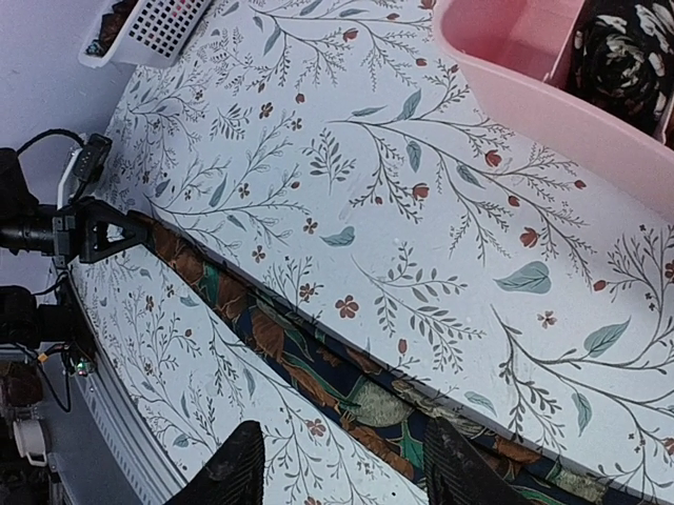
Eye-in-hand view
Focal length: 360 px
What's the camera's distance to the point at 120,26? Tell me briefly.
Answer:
Approximately 43.9 centimetres.
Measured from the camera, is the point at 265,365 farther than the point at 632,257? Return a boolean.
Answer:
True
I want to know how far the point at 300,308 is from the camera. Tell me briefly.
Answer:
It's 26.8 centimetres away.
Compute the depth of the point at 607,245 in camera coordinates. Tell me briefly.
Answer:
Somewhere near 16.9 centimetres.
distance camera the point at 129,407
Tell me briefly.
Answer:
That's 38.0 centimetres.
